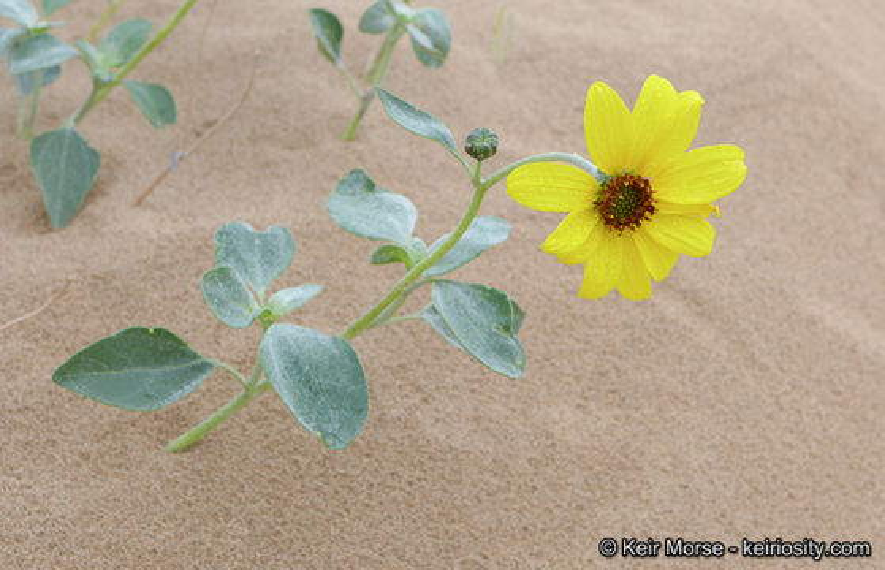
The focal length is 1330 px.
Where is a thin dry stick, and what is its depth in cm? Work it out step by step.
Pixel: (201, 136)
Opposite edges: (136, 205), (258, 54)
Apparent span = √((258 − 136)² + (205 − 54)²) = 194 px
Real span ≈ 7.4 cm
Distance = focal length × real span ÷ apparent span = 1330 × 7.4 ÷ 194 = 50.7 cm
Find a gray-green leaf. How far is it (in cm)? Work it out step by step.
Pixel: (135, 369)
Opposite edges: (53, 374), (214, 366)
Apparent span = √((214 − 53)² + (374 − 366)²) = 161 px
Real span ≈ 4.4 cm
Distance = focal length × real span ÷ apparent span = 1330 × 4.4 ÷ 161 = 36.3 cm
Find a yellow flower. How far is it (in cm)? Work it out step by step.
Pixel: (634, 190)
Opposite edges: (573, 263), (700, 98)
Apparent span = √((700 − 573)² + (263 − 98)²) = 208 px
Real span ≈ 5.3 cm
Distance = focal length × real span ÷ apparent span = 1330 × 5.3 ÷ 208 = 33.9 cm
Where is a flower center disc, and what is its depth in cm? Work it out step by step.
Pixel: (626, 201)
Opposite edges: (605, 224), (646, 179)
Apparent span = √((646 − 605)² + (224 − 179)²) = 61 px
Real span ≈ 1.5 cm
Distance = focal length × real span ÷ apparent span = 1330 × 1.5 ÷ 61 = 32.7 cm
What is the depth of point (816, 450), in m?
0.446
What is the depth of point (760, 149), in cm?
59.1
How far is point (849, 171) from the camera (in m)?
0.594
